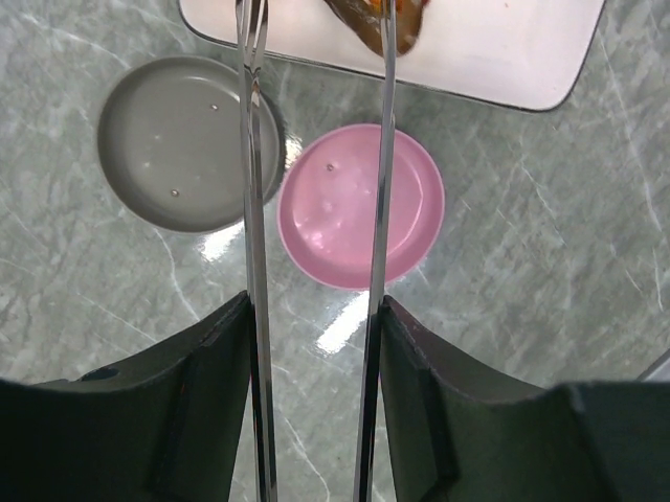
The white tray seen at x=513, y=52: nearer than 140 mm to the end effector's fingertips? -> no
Check the distance from my fingertips to the food. Tell me briefly. -> The food is 192 mm away.
